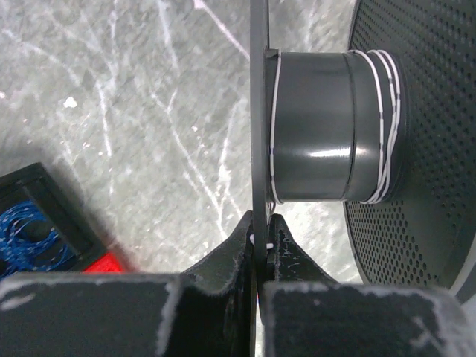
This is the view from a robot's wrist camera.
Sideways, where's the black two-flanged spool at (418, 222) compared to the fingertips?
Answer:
It's 65 mm to the right.
